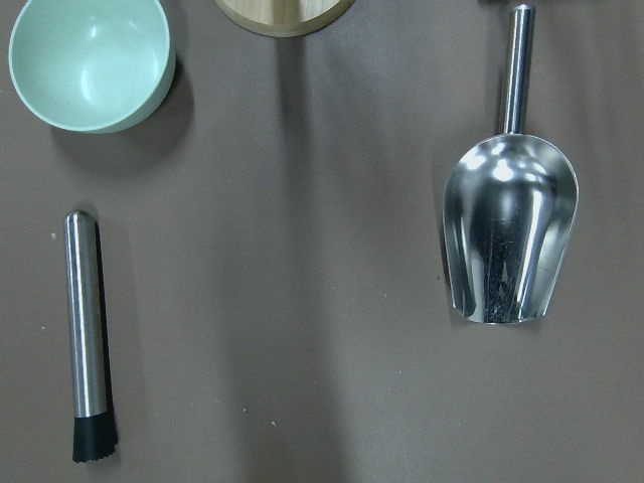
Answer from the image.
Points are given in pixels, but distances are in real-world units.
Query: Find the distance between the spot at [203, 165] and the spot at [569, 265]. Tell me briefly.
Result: Best guess: 0.314 m.
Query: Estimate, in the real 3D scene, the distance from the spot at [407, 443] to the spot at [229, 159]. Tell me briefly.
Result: I get 0.278 m.
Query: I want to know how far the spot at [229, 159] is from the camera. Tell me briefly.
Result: It's 0.405 m away.
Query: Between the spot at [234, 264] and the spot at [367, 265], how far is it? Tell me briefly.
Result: I'd say 0.113 m.
